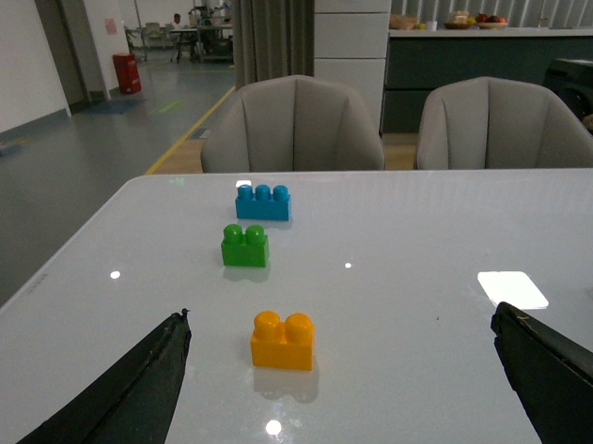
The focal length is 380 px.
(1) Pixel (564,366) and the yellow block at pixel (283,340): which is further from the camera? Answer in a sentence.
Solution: As for pixel (564,366) and the yellow block at pixel (283,340), the farther away is the yellow block at pixel (283,340).
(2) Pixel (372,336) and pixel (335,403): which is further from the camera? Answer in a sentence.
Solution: As for pixel (372,336) and pixel (335,403), the farther away is pixel (372,336).
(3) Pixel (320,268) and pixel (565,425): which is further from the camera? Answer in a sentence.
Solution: As for pixel (320,268) and pixel (565,425), the farther away is pixel (320,268).
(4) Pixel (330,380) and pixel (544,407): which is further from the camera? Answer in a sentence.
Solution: As for pixel (330,380) and pixel (544,407), the farther away is pixel (330,380).
